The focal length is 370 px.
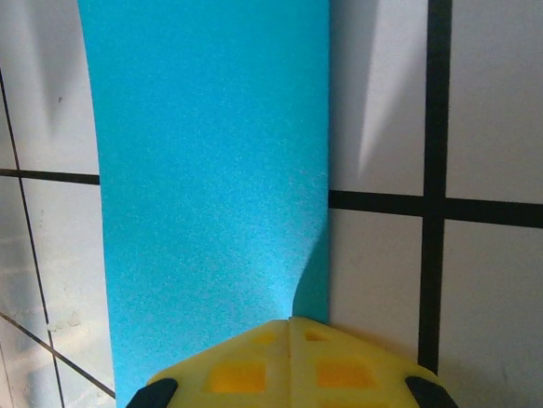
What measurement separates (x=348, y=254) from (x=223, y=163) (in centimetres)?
4.0

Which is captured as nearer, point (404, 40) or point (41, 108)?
point (404, 40)

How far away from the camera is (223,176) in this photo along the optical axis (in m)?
0.10

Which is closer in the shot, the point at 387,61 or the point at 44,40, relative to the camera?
the point at 387,61

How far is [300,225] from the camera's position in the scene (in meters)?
0.09

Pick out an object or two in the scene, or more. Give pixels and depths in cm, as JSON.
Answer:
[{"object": "paper", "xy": [206, 163], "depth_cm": 10.1}]

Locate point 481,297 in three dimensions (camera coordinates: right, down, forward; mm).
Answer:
(38, 17, 65)

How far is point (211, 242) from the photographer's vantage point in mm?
105

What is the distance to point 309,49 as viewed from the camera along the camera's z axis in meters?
0.07

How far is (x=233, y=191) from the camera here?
3.79 inches

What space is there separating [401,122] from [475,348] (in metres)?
0.04

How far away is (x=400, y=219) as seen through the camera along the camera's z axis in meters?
0.07

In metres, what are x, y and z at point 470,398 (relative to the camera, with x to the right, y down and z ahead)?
(0.039, 0.038, 0.070)

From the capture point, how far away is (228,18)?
0.09 m

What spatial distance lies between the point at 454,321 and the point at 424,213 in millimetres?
21

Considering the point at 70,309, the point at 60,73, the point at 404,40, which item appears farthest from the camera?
the point at 70,309

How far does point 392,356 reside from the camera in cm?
6.9

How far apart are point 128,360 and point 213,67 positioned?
122 millimetres
